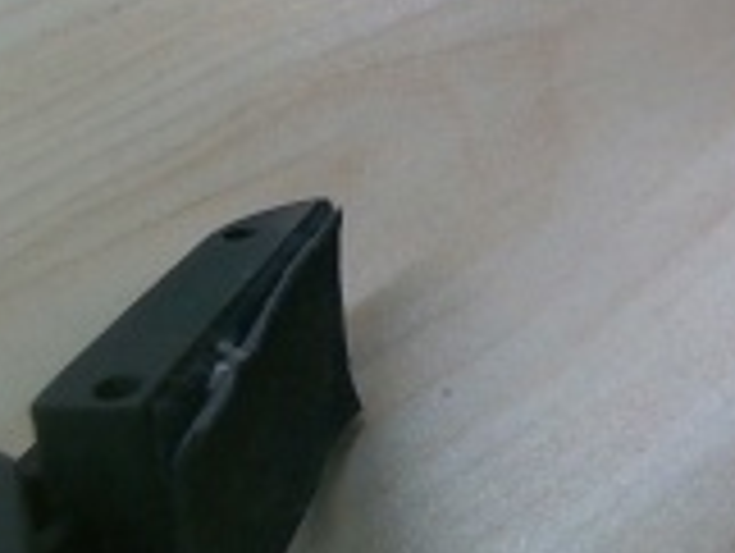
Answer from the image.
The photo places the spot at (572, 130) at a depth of 4.6 in.
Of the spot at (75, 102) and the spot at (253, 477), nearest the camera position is the spot at (253, 477).
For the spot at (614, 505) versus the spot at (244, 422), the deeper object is the spot at (614, 505).
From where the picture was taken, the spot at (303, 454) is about 3.3 in away.
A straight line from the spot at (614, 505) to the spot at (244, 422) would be 1.6 in long.
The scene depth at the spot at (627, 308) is 4.1 in.
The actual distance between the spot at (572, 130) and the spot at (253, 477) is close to 2.4 in.
